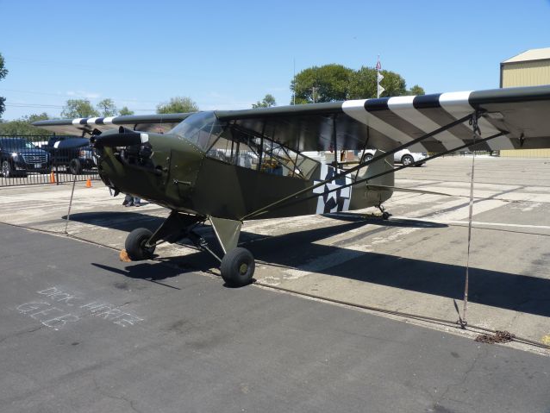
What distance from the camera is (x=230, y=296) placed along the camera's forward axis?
638cm

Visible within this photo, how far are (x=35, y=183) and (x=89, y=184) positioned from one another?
353 centimetres

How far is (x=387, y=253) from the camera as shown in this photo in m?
8.74

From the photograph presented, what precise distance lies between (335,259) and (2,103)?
67.7m

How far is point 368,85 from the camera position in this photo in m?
76.6

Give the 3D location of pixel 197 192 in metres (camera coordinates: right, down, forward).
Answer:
(-1.19, -0.21, 7.21)

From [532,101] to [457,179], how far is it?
68.4ft

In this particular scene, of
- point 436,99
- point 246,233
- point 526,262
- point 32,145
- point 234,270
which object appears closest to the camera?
point 436,99

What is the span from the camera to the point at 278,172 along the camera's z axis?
8.68 metres

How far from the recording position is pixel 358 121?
23.2 ft

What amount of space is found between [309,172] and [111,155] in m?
4.12

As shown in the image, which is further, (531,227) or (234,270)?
(531,227)

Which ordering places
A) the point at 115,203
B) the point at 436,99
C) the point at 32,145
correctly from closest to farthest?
the point at 436,99, the point at 115,203, the point at 32,145

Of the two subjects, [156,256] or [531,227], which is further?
[531,227]

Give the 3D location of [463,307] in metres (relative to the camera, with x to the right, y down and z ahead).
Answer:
(2.35, 1.26, 5.83)

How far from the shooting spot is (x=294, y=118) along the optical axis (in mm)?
7368

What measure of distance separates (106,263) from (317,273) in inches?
143

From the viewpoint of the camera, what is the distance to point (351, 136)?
8298 millimetres

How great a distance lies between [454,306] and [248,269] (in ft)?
9.35

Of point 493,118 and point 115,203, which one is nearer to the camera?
point 493,118

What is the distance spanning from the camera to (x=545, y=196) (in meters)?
17.4

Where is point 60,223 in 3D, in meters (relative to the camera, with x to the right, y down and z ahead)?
(-5.48, 0.44, 11.95)

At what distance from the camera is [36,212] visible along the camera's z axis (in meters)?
13.9
